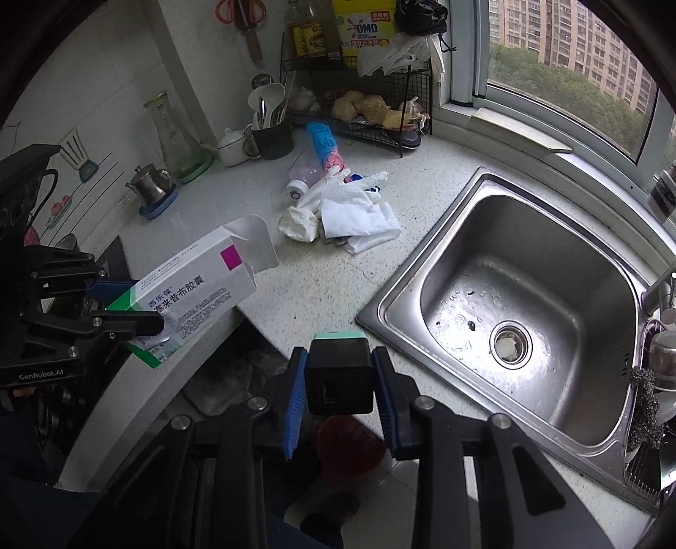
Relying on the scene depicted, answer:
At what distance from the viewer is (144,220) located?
0.535 meters

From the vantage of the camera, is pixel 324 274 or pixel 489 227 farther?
pixel 489 227

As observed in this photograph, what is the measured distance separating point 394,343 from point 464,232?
25.3 centimetres

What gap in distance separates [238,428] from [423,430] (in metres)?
0.055

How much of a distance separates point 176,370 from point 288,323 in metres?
0.196

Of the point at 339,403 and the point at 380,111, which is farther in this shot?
the point at 380,111

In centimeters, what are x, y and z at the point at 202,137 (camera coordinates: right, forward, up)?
(-40.6, 58.5, 44.6)

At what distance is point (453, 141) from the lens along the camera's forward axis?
499mm

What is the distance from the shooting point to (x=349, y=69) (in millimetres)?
427

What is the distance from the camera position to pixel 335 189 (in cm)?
36.1

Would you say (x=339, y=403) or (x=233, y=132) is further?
(x=233, y=132)

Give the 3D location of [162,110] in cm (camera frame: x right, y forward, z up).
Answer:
(-42.9, 39.7, 43.0)

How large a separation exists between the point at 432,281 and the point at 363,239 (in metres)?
0.118

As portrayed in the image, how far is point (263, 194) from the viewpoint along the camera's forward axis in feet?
1.566

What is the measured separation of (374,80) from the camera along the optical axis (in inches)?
17.31

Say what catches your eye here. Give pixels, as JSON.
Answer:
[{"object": "mint-green cap", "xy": [340, 335]}]

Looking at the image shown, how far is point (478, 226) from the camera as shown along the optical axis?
0.451m

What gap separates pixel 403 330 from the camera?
0.964ft
